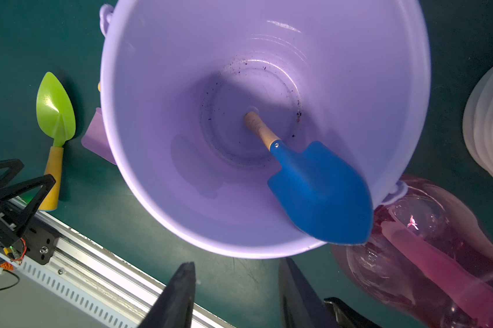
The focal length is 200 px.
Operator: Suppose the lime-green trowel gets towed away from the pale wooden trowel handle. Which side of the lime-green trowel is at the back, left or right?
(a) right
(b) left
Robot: (a) right
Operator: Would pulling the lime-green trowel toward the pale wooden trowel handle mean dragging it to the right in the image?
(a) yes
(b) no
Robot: (a) yes
